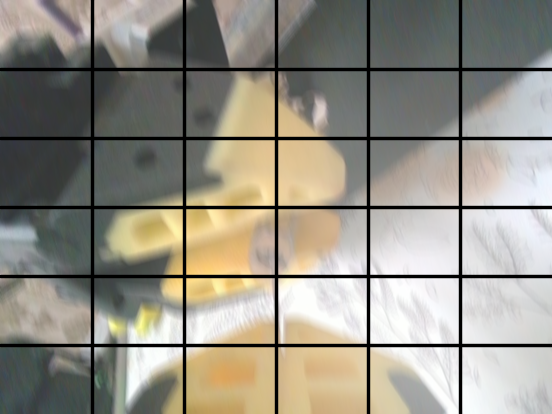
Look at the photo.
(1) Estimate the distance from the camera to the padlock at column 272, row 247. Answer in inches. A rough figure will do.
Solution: Estimated at 4 inches.
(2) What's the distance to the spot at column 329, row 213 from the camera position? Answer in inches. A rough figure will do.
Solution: Roughly 4 inches.
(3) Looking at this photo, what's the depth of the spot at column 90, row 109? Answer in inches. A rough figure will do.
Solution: It's roughly 4 inches from the lens.
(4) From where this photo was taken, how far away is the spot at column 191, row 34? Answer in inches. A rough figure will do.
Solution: The camera is 6 inches from the spot at column 191, row 34.
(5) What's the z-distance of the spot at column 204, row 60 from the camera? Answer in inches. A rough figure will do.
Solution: The depth is 6 inches.
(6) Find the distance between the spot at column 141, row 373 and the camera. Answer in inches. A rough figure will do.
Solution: Maybe 14 inches.
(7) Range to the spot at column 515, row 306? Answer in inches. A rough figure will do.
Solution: Roughly 4 inches.
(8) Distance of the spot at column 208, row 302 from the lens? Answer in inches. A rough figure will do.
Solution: The camera is 5 inches from the spot at column 208, row 302.
